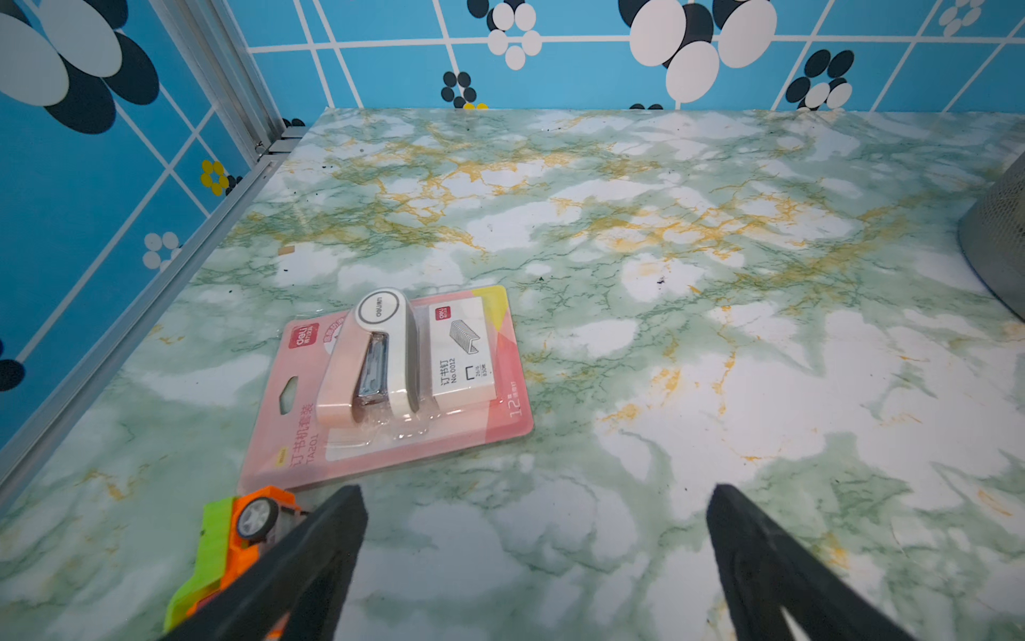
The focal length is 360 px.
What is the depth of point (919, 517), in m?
0.160
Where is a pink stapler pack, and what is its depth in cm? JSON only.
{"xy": [396, 381], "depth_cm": 17.4}
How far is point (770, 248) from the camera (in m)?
0.271
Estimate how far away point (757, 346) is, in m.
0.217
